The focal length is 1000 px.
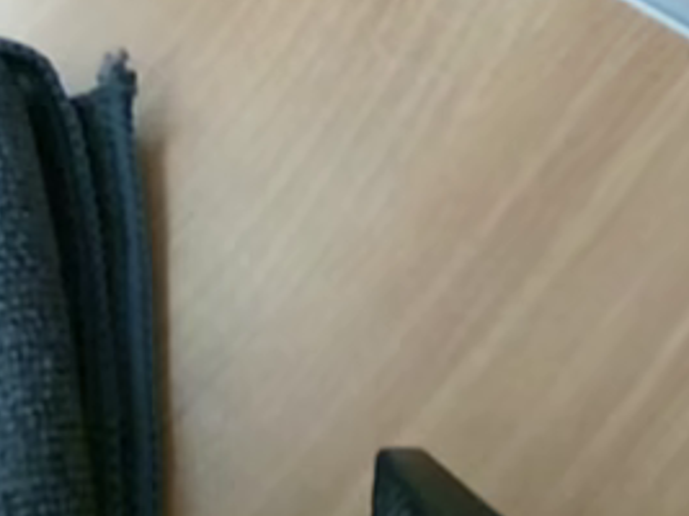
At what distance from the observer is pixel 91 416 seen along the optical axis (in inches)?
6.10

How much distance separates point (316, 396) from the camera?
5.88 inches

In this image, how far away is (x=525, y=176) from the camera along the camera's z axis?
0.487 ft

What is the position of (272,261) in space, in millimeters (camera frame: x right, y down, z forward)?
(-12, 1, 157)

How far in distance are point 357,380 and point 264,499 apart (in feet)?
0.072

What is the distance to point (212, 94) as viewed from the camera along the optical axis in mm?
168

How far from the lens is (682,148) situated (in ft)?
0.468

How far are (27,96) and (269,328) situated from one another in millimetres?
59

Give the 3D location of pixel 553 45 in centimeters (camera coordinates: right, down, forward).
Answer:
(3.1, -3.2, 15.2)

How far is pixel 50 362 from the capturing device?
0.150m

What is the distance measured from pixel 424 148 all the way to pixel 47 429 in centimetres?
7.1

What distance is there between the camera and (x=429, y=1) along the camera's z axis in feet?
0.527

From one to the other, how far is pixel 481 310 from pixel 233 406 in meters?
0.040

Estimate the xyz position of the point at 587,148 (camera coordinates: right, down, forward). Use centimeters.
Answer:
(3.4, -1.6, 14.7)

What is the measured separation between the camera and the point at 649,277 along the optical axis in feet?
0.458

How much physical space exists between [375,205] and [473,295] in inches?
0.82

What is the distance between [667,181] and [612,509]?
4.5 centimetres

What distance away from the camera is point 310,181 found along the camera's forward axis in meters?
0.159
